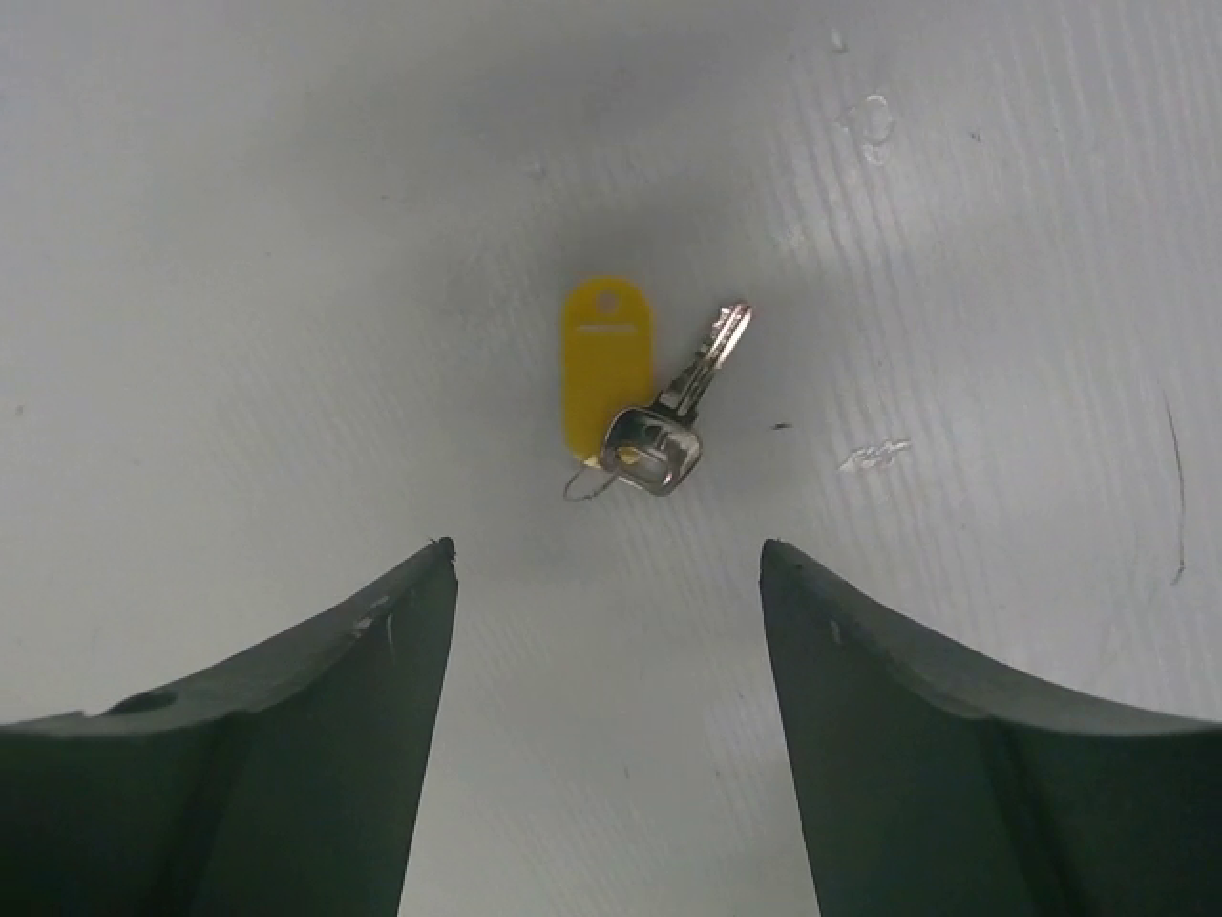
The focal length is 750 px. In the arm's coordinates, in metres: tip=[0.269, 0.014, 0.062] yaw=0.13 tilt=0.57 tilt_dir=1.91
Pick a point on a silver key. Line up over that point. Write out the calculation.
Silver key: pixel (652, 447)
Going straight down, the gripper lands at: (634, 474)
Gap right in the image ≈ 0.004 m
Gap up in the image ≈ 0.008 m
Image right, in the arm's axes = (cos(yaw), sin(yaw)) = (cos(0.13), sin(0.13)) = (0.992, 0.130)
Image up, in the arm's axes = (-sin(yaw), cos(yaw)) = (-0.130, 0.992)
Move = gap right × image right + gap up × image up = 0.004 × (0.992, 0.130) + 0.008 × (-0.130, 0.992) = (0.003, 0.008) m
New position = tip + move = (0.269, 0.014) + (0.003, 0.008) = (0.272, 0.022) m
Distance to move = √(0.003² + 0.008²) = 0.009 m
Lined up before the move (within 0.02 m)? 0.009 < 0.02, so yes
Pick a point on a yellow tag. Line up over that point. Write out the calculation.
Yellow tag: pixel (608, 319)
Going straight down, the gripper lands at: (634, 474)
Gap right in the image ≈ -0.007 m
Gap up in the image ≈ 0.040 m
Image right, in the arm's axes = (cos(yaw), sin(yaw)) = (cos(0.13), sin(0.13)) = (0.992, 0.130)
Image up, in the arm's axes = (-sin(yaw), cos(yaw)) = (-0.130, 0.992)
Move = gap right × image right + gap up × image up = -0.007 × (0.992, 0.130) + 0.040 × (-0.130, 0.992) = (-0.012, 0.039) m
New position = tip + move = (0.269, 0.014) + (-0.012, 0.039) = (0.257, 0.053) m
Distance to move = √((-0.012)² + 0.039²) = 0.041 m
Lined up before the move (within 0.02 m)? 0.041 ≥ 0.02, so no
